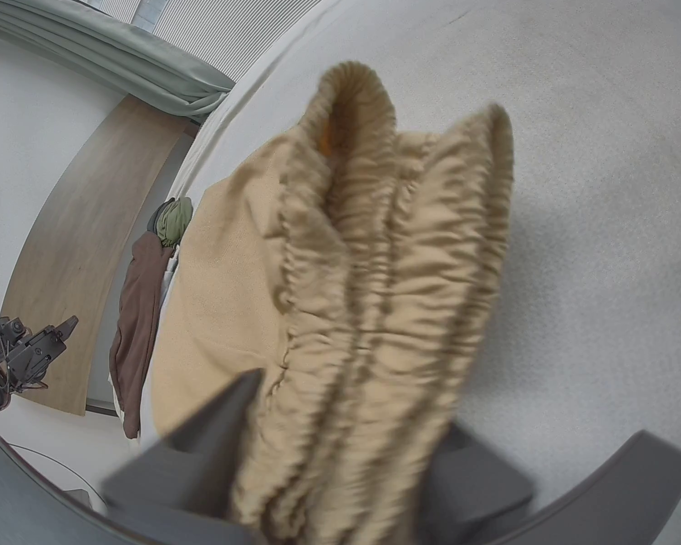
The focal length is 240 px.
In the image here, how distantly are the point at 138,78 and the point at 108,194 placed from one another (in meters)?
0.613

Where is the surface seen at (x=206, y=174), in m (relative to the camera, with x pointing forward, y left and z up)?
(0.403, 0.268, 0.196)

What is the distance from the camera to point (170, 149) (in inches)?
35.22

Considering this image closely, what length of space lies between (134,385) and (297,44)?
2.427 ft

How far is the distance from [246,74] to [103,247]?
944mm

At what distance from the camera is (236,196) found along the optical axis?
14.6cm

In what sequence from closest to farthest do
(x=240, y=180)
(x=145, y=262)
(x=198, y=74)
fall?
(x=240, y=180)
(x=145, y=262)
(x=198, y=74)

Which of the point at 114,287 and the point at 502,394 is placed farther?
the point at 114,287

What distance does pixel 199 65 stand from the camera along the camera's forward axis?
30.05 inches

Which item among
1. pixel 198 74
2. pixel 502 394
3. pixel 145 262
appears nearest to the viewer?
pixel 502 394

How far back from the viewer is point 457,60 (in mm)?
92

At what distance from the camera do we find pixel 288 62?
324 millimetres

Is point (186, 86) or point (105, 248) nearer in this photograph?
point (105, 248)

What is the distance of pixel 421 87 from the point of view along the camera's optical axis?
0.104m

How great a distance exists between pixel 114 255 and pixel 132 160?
18.19 inches

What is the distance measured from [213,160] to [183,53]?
38.67 inches

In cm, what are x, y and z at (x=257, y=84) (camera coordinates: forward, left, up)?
(40.4, 17.6, 41.5)

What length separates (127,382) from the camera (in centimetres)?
32.7

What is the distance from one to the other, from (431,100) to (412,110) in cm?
1.1

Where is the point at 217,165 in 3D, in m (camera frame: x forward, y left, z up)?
(0.360, 0.218, 0.191)

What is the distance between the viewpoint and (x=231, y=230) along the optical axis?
0.163 m

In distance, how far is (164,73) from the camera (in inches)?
27.51

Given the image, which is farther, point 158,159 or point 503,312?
point 158,159
